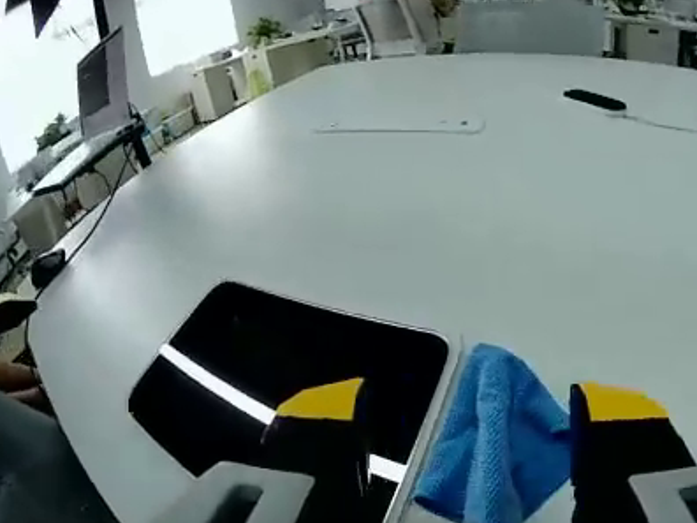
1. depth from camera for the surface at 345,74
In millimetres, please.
About 1010 millimetres from the camera.
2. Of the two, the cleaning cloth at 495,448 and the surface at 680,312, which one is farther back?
The surface at 680,312 is more distant.
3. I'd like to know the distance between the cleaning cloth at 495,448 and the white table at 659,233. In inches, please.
About 9.4 inches.
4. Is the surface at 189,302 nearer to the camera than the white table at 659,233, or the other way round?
The nearer one is the white table at 659,233.
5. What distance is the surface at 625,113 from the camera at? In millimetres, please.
Close to 417 millimetres.
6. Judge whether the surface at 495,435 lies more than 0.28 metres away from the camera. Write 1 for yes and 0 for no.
0
